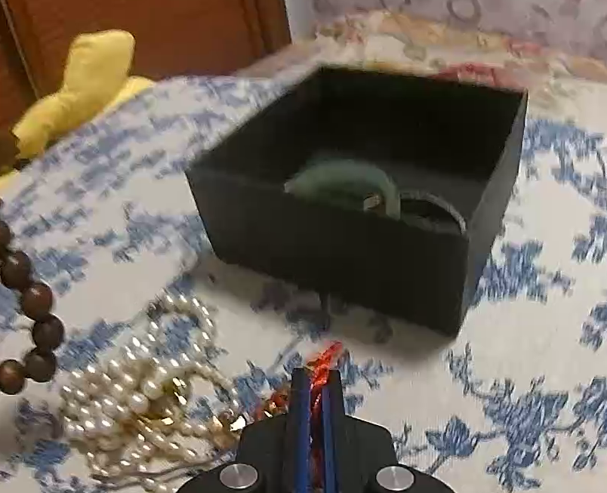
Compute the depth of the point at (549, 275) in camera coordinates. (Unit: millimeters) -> roughly 196 millimeters
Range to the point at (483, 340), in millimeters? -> roughly 178 millimeters
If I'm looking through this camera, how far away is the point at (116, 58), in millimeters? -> roughly 638 millimeters
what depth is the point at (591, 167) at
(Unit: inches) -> roughly 10.0 inches
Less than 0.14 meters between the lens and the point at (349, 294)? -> no
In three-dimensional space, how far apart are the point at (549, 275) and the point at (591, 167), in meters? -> roughly 0.111 meters
